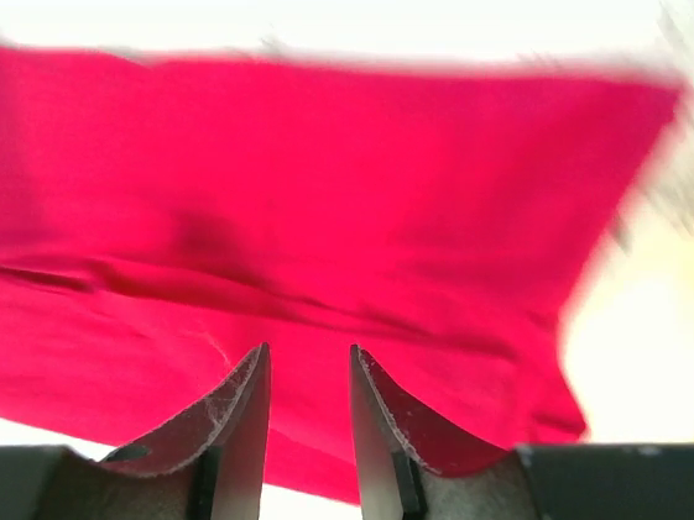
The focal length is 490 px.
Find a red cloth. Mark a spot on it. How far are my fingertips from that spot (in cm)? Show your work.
Where the fingertips would meet: at (308, 359), depth ≈ 14.9 cm
Red cloth: at (134, 222), depth ≈ 23.7 cm
Forward = object depth - fingertip depth = 23.7 - 14.9 = 8.8 cm
Right of the fingertips ≈ -8.7 cm
Down from the fingertips ≈ -5.5 cm
Distance = √(forward² + right² + down²) = √(8.8² + (-8.7)² + (-5.5)²) = 13.5 cm
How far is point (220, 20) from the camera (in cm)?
21.5
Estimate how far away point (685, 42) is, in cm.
17.8
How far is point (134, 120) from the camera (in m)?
0.22
